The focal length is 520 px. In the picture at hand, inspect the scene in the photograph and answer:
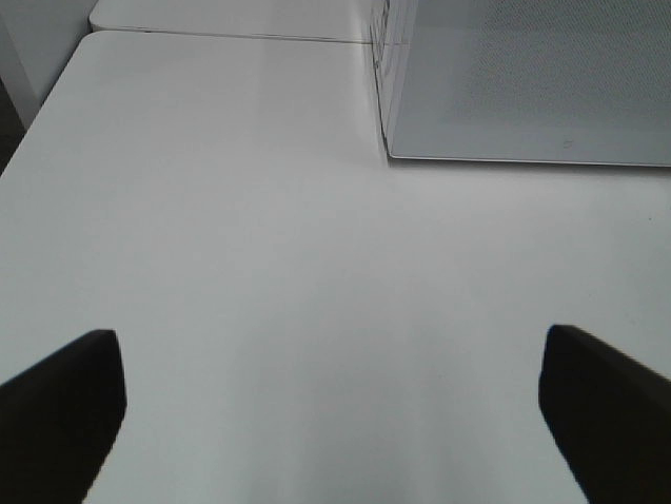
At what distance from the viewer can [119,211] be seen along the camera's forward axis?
1.601 ft

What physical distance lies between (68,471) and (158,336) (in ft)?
1.047

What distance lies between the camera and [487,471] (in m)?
0.356

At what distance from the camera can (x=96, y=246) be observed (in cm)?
46.0

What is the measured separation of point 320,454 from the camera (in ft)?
1.165

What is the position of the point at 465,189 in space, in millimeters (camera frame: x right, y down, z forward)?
(133, -64, 531)

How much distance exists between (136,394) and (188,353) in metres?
0.044

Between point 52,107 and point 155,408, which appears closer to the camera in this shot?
point 155,408

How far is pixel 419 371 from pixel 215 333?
160 mm

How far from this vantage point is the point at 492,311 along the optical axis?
17.27 inches

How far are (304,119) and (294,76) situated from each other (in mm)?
90

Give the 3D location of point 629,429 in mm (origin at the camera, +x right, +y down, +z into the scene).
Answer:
(51, 31, 93)

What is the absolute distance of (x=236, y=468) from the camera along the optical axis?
0.346 m

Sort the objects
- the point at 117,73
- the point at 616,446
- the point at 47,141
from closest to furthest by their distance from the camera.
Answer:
1. the point at 616,446
2. the point at 47,141
3. the point at 117,73

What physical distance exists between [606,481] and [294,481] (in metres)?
0.276

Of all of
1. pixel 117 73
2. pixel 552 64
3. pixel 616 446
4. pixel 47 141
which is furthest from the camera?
pixel 117 73

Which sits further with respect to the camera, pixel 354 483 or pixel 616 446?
pixel 354 483

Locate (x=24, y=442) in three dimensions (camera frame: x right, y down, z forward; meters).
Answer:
(-0.050, 0.030, 0.085)

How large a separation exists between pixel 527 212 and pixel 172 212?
1.127 feet

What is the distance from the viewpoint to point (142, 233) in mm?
472

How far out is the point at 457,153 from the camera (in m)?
0.535

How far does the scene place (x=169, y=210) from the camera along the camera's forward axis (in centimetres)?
49.2

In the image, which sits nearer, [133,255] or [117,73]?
[133,255]
